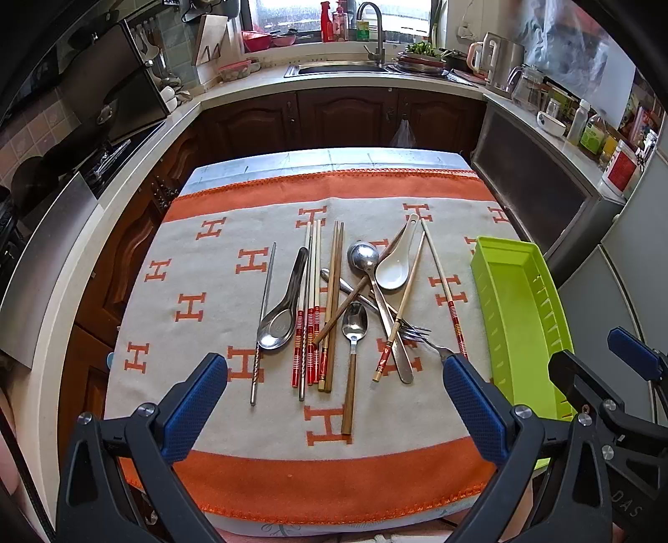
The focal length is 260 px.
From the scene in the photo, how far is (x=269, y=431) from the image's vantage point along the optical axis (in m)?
0.23

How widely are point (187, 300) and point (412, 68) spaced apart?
115.9 cm

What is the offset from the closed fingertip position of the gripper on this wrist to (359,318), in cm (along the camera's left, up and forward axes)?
(-3.0, -0.4, 15.8)

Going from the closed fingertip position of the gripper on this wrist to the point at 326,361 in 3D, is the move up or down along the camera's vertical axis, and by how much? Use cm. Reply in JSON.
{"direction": "down", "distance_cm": 4.9}

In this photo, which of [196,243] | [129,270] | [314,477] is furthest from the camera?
[129,270]

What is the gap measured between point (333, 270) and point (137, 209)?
471mm

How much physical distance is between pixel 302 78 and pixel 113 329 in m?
0.90

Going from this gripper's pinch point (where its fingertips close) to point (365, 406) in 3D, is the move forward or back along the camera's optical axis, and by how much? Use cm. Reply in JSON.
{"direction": "forward", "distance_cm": 11.1}

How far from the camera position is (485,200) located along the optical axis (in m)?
0.42

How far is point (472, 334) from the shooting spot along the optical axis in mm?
277

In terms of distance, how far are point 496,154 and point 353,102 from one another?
1.856ft

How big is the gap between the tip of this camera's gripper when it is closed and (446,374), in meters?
0.06

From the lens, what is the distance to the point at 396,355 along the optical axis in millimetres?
268

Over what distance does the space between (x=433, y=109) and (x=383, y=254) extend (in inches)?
32.11

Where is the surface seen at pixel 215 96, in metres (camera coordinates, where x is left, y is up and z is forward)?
(0.412, 0.659, 0.655)

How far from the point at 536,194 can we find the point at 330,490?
0.89 meters

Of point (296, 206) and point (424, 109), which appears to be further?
point (424, 109)

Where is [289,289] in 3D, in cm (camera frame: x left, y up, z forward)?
(5.2, -0.7, 30.9)

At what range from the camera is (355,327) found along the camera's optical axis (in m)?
0.28

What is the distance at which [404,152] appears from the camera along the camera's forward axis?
1.708 ft

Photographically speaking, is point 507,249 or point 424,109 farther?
point 424,109

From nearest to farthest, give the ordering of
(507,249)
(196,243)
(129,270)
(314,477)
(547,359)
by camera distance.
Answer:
(314,477), (547,359), (507,249), (196,243), (129,270)

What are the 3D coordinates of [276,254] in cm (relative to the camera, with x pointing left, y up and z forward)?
(7.9, 4.1, 35.6)

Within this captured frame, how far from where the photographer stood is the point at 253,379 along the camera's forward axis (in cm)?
25.7

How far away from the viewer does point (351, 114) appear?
786 millimetres

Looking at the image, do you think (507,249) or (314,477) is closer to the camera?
(314,477)

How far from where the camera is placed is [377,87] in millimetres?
696
